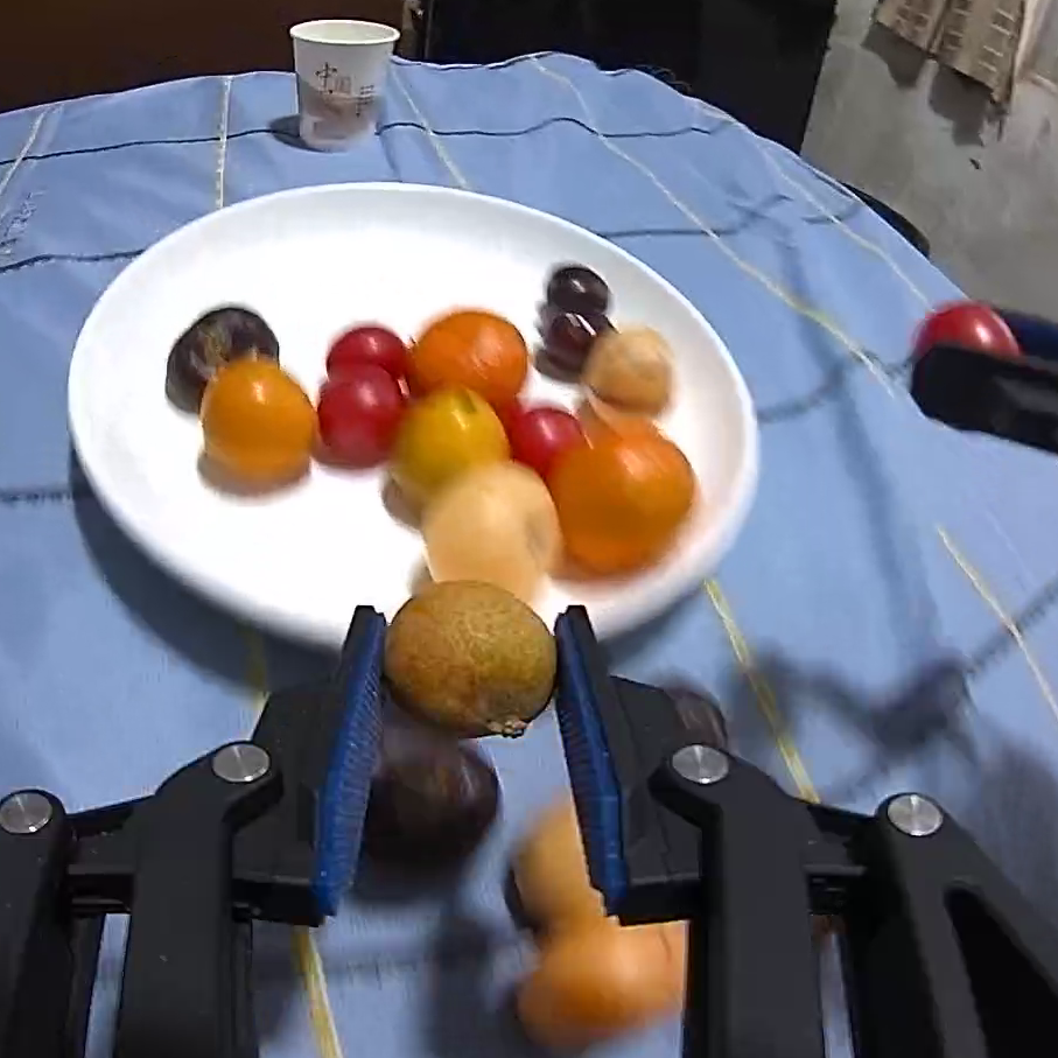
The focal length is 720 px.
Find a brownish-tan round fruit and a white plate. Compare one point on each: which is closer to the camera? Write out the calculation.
Brownish-tan round fruit: at (473, 659), depth: about 10.5 cm
White plate: at (152, 455), depth: about 22.6 cm
Compare the depths: 10.5 < 22.6
Closer to the camera: brownish-tan round fruit
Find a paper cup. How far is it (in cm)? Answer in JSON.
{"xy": [344, 82], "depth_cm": 41.7}
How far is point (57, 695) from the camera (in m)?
0.18
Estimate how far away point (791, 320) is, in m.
0.38
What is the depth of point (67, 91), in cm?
98.7
